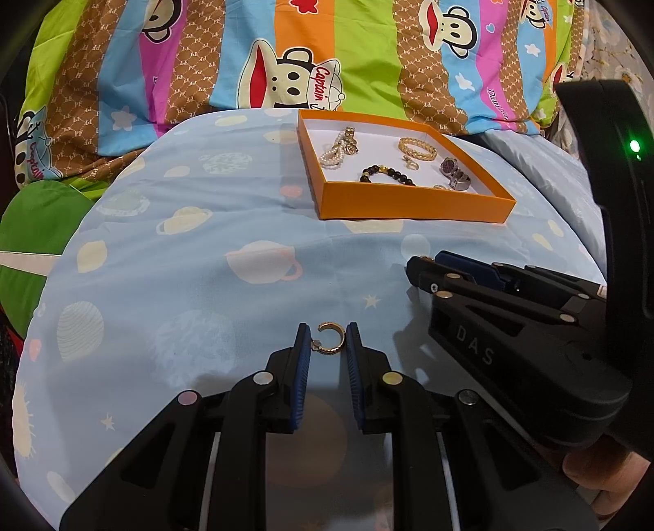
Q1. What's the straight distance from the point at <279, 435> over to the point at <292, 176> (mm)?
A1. 208 mm

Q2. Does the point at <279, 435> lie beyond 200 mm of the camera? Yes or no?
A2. no

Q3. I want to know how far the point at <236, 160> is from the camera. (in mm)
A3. 237 mm

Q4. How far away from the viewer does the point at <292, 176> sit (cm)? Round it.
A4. 22 cm

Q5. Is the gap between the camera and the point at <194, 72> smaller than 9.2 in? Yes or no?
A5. no

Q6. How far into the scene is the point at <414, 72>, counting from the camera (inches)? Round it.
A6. 16 in

